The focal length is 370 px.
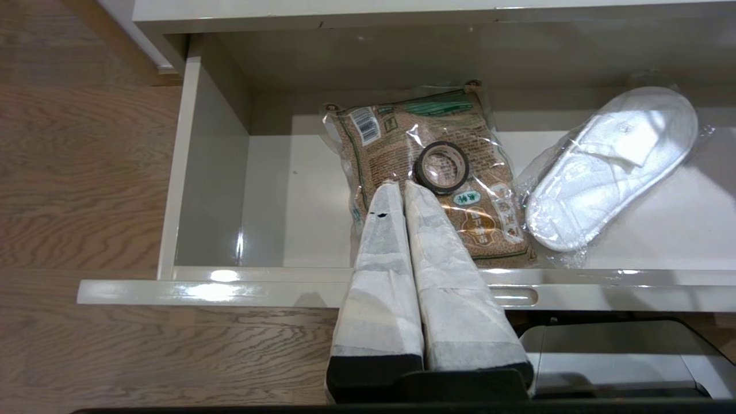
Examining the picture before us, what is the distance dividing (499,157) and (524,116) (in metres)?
0.11

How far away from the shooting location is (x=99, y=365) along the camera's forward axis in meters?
0.96

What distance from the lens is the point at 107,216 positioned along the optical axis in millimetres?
1049

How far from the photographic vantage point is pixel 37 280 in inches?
41.25

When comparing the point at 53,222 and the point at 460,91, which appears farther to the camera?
the point at 53,222

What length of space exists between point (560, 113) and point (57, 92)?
1.43m

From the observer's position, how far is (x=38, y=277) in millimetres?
1049

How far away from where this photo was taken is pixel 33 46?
125.2 centimetres

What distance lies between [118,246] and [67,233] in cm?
17.5

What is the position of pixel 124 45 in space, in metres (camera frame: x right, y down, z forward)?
(-0.688, -0.439, 1.040)

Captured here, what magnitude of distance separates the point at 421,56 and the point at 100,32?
0.97 metres

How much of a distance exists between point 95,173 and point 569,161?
1.21 meters

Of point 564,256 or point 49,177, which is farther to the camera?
point 49,177

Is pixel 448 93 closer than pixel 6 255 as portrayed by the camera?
Yes

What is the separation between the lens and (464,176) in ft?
1.58

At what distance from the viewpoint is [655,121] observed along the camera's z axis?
50.0 cm

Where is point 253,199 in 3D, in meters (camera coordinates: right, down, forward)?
(-0.175, -0.010, 0.547)

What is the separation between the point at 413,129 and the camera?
508mm

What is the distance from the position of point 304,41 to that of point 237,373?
0.79 metres

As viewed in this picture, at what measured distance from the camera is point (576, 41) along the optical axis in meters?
0.46

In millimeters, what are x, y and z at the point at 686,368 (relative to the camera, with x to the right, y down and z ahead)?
(468, 246, 579)
